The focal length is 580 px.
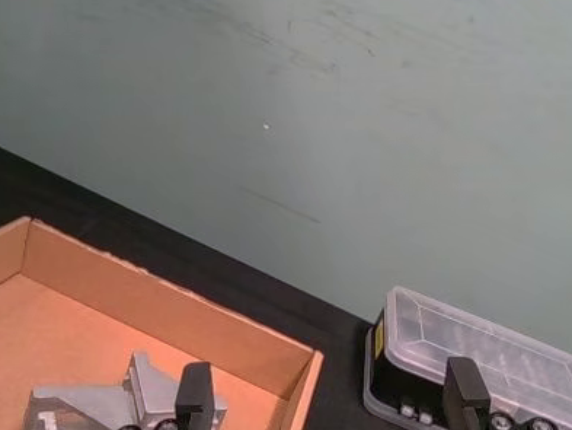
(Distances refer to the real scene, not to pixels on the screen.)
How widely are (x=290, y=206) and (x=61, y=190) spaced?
332 mm

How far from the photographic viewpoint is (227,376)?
0.349m

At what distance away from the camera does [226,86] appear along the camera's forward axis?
0.718m

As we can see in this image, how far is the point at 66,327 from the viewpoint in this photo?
33.4 centimetres

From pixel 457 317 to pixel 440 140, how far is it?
30.6 cm

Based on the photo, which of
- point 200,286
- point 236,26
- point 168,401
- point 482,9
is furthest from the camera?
point 236,26

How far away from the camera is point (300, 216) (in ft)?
2.446

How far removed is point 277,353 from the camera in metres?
0.342

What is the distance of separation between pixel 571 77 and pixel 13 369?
23.26 inches

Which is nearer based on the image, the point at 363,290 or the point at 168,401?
the point at 168,401

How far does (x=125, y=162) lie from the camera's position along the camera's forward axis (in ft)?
2.595

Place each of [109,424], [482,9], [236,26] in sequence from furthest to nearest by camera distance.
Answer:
[236,26], [482,9], [109,424]

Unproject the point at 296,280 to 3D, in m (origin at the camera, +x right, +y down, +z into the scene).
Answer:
(0.014, 0.087, 0.778)

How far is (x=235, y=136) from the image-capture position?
735mm

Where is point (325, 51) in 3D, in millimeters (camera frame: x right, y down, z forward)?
(47, -194, 671)

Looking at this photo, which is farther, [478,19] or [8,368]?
[478,19]

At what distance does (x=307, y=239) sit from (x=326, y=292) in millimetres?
77

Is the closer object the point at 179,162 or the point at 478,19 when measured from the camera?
the point at 478,19

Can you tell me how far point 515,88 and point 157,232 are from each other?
1.383ft

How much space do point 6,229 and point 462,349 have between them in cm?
28.9

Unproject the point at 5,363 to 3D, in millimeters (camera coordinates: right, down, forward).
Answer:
(-143, 76, 294)

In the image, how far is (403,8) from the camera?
63.3 centimetres

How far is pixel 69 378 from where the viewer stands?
30.2 centimetres
